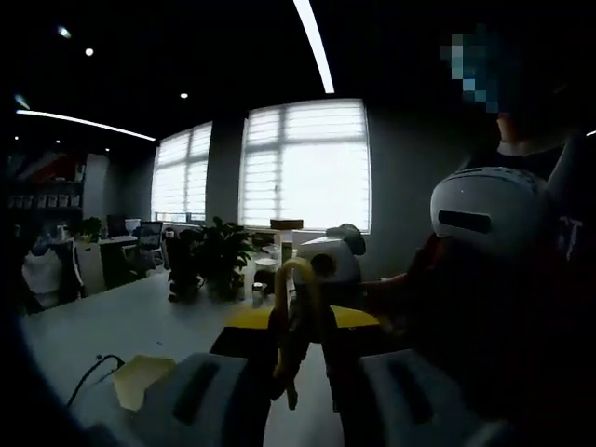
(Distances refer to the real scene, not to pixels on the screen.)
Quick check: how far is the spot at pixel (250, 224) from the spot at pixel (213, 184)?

Close to 84.3 centimeters.

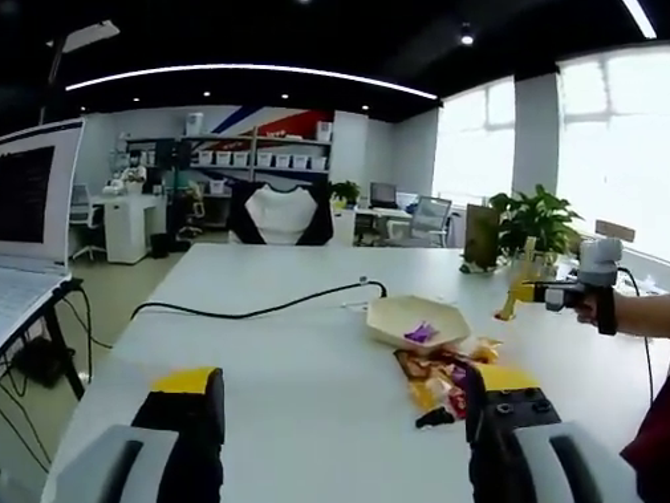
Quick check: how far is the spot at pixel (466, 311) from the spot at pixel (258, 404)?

Close to 52.6 centimeters.

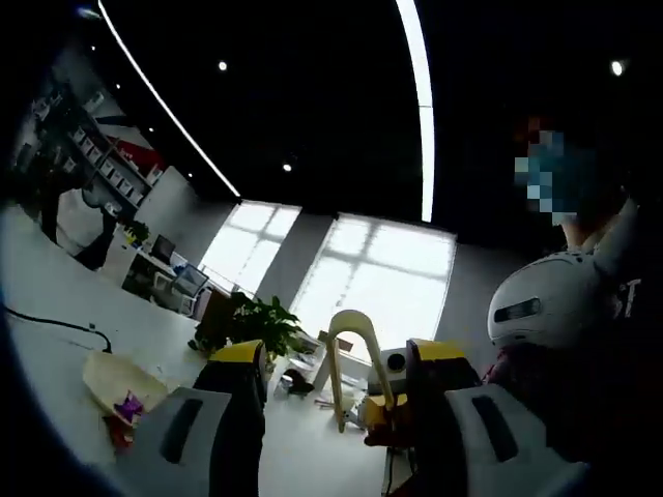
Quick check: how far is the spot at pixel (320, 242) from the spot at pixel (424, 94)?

Close to 223.7 centimeters.

